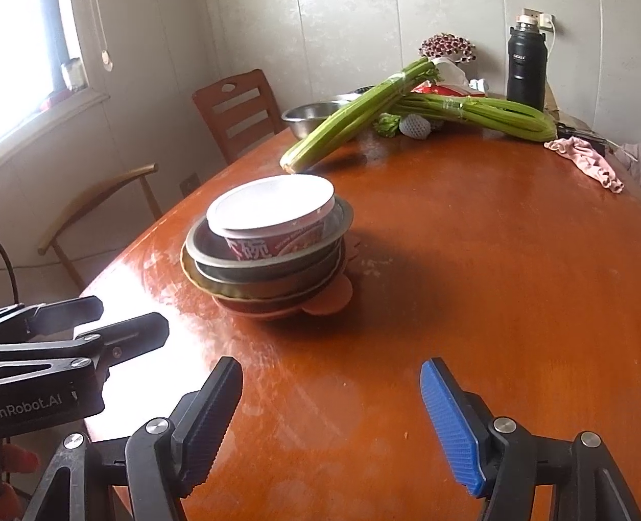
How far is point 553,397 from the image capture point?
171 mm

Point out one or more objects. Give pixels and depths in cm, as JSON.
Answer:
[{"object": "yellow scalloped plate", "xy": [196, 271], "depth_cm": 25.8}, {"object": "grey metal bowl", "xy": [257, 268], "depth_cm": 22.4}, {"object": "red-and-white instant noodle bowl", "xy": [270, 203], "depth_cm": 25.0}, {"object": "orange plate", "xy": [331, 300], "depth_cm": 24.8}]

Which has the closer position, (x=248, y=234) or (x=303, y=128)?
(x=248, y=234)

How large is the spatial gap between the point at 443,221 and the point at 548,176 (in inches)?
10.53

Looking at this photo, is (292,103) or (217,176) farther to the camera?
(292,103)

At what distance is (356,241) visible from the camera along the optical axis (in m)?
0.347

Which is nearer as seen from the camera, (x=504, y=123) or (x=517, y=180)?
(x=517, y=180)

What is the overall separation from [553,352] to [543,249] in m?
0.142

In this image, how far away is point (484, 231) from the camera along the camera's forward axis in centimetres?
33.1

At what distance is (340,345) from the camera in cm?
24.6

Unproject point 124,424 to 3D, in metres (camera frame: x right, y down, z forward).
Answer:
(-0.172, 0.138, 0.207)

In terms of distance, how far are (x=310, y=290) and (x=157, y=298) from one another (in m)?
0.196

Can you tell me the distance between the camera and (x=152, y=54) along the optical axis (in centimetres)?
94.2

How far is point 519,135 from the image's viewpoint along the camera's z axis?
536 millimetres

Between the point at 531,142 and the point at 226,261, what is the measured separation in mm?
660

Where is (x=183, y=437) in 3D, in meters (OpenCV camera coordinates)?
(-0.038, 0.047, 0.069)

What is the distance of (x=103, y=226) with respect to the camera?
92.3cm

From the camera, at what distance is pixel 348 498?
5.99 inches
